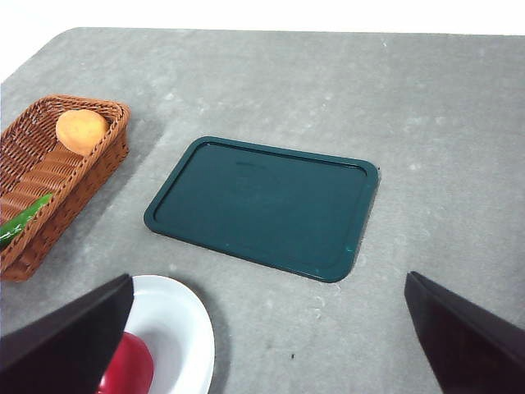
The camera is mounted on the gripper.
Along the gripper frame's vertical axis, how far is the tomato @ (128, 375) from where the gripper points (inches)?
The gripper's vertical error to the tomato @ (128, 375), expressed in its own frame, is 7.1 in down.
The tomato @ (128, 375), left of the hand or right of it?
Should be left.
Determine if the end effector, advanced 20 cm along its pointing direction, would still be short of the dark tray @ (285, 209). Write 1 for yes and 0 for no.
1
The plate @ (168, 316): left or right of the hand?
Left!
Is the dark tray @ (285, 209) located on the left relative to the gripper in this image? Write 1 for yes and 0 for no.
0
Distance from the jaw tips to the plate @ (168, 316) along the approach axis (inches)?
8.2 in from the fingertips.
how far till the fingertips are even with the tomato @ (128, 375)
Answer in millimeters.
Roughly 131 mm ahead of the tips.
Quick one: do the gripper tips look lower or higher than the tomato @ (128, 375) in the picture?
In the picture, the gripper tips appear higher than the tomato @ (128, 375).
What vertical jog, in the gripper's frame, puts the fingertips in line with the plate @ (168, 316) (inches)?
The up/down move of the end effector in its own frame that lines it up with the plate @ (168, 316) is 7.2 in down.
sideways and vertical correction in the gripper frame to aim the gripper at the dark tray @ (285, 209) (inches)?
You'd move 0.7 in to the right and 3.9 in down.
